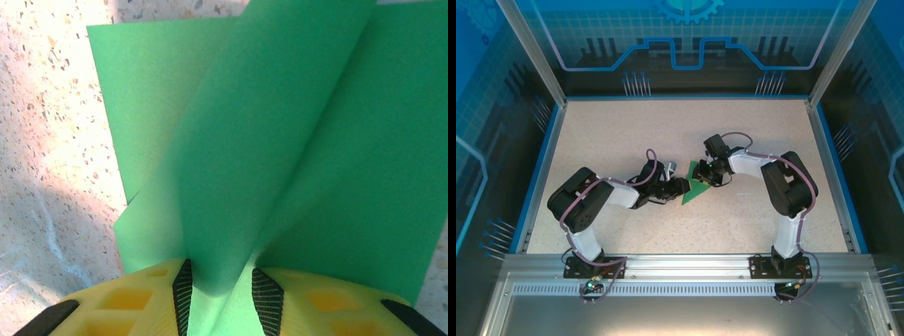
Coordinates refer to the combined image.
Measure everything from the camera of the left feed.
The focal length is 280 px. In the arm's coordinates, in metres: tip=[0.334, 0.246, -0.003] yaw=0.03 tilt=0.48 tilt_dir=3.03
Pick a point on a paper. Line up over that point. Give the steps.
Paper: at (266, 140)
Going straight down, the gripper lands at: (228, 272)
Gap right in the picture ~ 0.012 m
Gap up in the picture ~ 0.049 m
Picture right, in the arm's axes = (cos(yaw), sin(yaw)) = (cos(0.03), sin(0.03)) = (1.000, 0.030)
Picture up, in the arm's axes = (-sin(yaw), cos(yaw)) = (-0.030, 1.000)
Move = gap right * picture right + gap up * picture up = 0.012 * (1.000, 0.030) + 0.049 * (-0.030, 1.000) = (0.011, 0.049) m
Target = tip + move = (0.334, 0.246) + (0.011, 0.049) = (0.345, 0.295) m
Length of the move = sqrt(0.011**2 + 0.049**2) = 0.050 m
Lined up already (within 0.02 m)? 0.050 >= 0.02, so no
